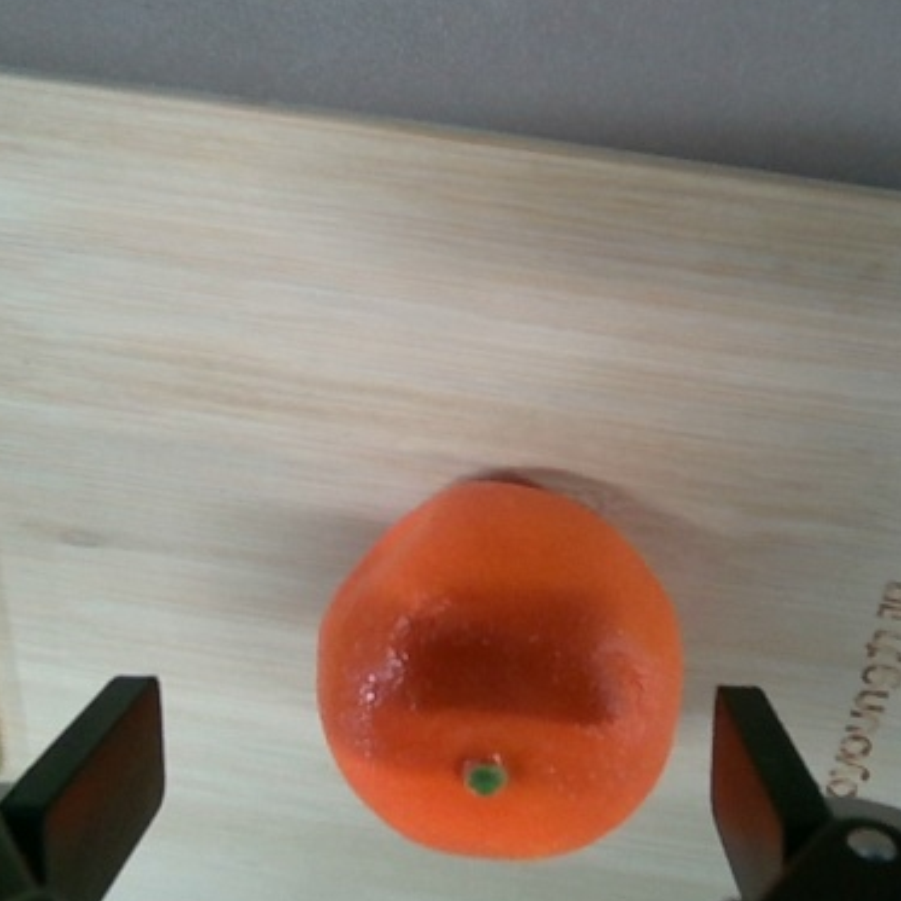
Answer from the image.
If you covered the half of the photo that does show the part of the cutting board near 225,329, which half would stay visible, left or right?

right

Splitting the image down the middle, would the left piece hold less or more of the cutting board near 225,329 than the right piece?

more

